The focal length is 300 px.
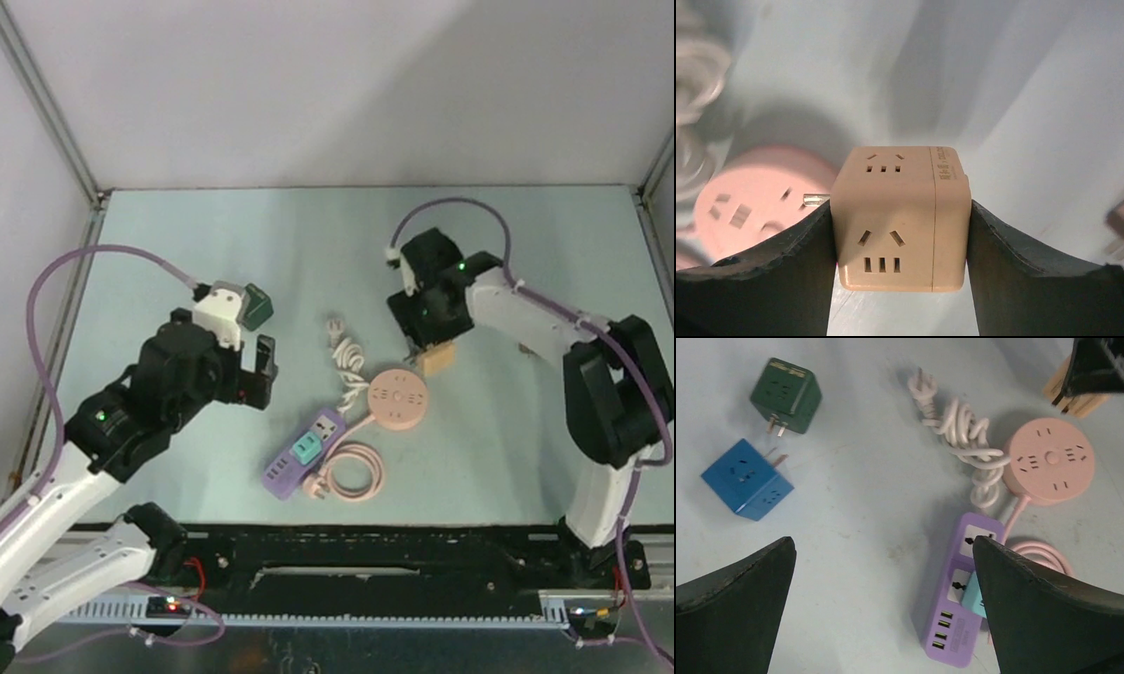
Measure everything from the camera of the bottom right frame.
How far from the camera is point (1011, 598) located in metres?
0.104

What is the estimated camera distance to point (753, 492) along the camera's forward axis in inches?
11.56

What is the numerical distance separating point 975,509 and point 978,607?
0.425ft

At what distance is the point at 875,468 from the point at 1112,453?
302 millimetres

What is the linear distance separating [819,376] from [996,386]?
0.231m

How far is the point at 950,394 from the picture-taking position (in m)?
0.390

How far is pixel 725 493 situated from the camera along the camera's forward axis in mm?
291

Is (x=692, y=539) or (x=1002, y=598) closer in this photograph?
(x=1002, y=598)

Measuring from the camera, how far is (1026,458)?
0.349 m

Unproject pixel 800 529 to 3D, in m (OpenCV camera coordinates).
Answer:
(-0.117, 0.027, 0.347)

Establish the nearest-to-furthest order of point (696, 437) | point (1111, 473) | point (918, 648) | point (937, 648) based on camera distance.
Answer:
point (937, 648) → point (918, 648) → point (696, 437) → point (1111, 473)

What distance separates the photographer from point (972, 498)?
35.1cm

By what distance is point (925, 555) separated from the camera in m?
0.351

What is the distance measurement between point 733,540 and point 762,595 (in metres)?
0.273

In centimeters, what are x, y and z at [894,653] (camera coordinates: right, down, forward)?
(-0.7, 16.3, 33.0)

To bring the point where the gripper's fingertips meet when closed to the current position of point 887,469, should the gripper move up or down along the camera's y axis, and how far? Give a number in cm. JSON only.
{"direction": "up", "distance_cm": 6.3}

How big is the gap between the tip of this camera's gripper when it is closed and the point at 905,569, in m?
0.205

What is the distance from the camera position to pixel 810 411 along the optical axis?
354 millimetres

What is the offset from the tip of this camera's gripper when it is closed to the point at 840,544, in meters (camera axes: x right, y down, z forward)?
(-0.061, 0.027, 0.198)

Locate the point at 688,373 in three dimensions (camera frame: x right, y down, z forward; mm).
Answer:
(-272, -170, 374)

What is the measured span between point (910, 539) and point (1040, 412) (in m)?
0.236

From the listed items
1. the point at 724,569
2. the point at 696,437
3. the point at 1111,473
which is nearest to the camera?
the point at 724,569

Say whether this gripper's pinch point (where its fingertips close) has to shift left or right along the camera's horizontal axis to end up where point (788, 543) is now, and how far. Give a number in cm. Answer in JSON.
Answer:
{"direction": "left", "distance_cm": 4.4}

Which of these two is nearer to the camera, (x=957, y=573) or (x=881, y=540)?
(x=957, y=573)

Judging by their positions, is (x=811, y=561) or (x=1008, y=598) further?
(x=811, y=561)

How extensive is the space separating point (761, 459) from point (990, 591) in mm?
262

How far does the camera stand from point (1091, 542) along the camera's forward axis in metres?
0.366
